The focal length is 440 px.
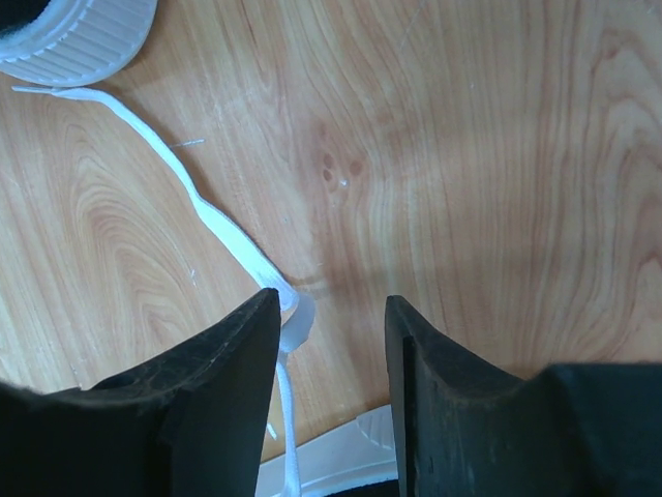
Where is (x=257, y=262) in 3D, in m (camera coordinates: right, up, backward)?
(-0.030, -0.006, -0.184)

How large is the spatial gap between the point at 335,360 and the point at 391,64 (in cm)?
11.9

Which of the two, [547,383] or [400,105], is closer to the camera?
[547,383]

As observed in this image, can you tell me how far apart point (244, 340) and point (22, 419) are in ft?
0.215

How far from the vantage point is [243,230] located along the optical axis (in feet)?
0.601

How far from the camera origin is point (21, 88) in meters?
0.184

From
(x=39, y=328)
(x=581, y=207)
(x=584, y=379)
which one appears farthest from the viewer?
(x=39, y=328)

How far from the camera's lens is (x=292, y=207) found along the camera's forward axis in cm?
17.6

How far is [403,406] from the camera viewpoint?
92mm

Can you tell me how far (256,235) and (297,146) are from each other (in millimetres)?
40

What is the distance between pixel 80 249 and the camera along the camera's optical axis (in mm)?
204

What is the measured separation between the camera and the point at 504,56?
5.75 inches

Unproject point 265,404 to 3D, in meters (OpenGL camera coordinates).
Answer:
(-0.017, -0.042, -0.120)

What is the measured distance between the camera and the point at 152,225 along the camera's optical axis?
19.2 centimetres

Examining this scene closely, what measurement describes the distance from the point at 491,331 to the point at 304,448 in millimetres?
94

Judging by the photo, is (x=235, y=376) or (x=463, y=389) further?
(x=235, y=376)

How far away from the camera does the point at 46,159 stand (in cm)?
19.7

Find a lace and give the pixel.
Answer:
(224,233)
